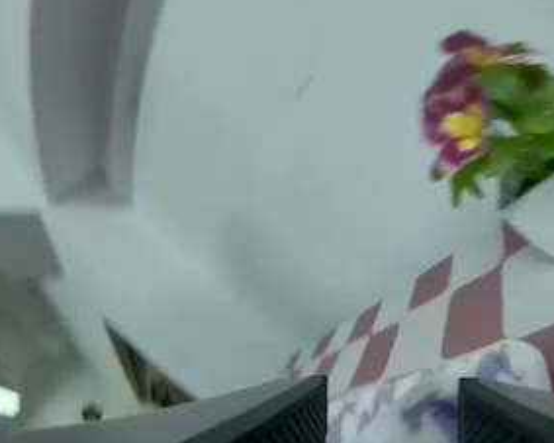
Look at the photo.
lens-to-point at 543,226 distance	12cm
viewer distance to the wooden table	not in frame
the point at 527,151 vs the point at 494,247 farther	the point at 494,247
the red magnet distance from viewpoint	no red magnet in view
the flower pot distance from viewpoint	11cm
